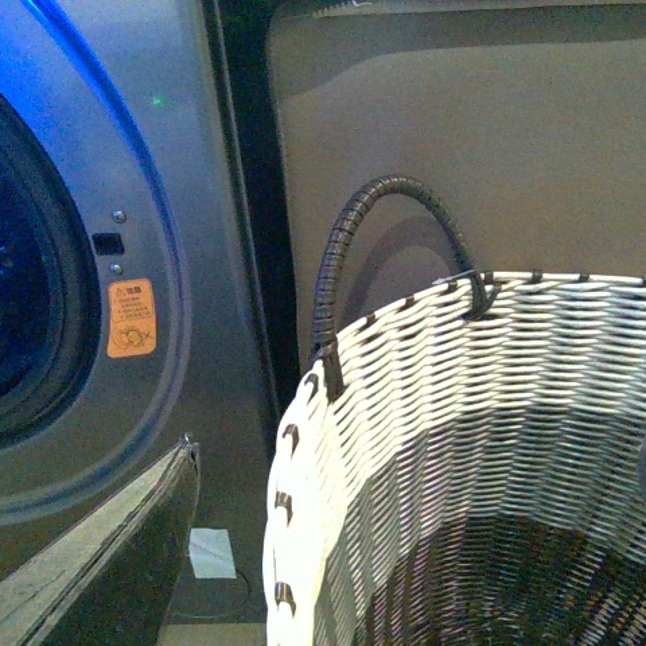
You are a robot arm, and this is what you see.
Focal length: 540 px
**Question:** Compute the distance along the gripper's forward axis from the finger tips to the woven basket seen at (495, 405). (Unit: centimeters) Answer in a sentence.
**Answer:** Along where the gripper points, the separation between its tips and the woven basket seen at (495, 405) is 26.6 cm.

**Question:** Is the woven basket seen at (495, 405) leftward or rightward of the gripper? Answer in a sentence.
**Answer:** The lateral correction needed for the woven basket seen at (495, 405) is to the right.

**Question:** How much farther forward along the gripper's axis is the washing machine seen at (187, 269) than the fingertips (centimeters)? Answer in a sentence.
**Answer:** In the pointing direction, the distance still to close between the jaws and the washing machine seen at (187, 269) is 25.8 cm.

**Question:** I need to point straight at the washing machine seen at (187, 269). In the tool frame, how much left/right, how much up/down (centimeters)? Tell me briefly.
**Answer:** Go 12.7 cm to the left and 7.7 cm down.

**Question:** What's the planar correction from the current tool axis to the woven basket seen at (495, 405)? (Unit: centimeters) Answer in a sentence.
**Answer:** Move the gripper 9.9 cm to the right and 19.9 cm down.

